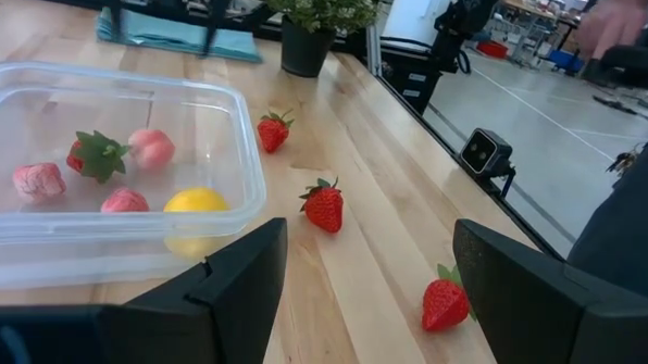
(1) For the strawberry, what's the left/right correction for the gripper? No need to be exact.
Solution: For the strawberry: 19 centimetres to the left.
(2) Quick one: fingertip distance to the yellow lemon? No need to be exact.
Solution: About 15 centimetres from the yellow lemon.
(3) What depth would a depth sensor at the camera report for the strawberry? No need to be exact.
Solution: Approximately 26 centimetres.
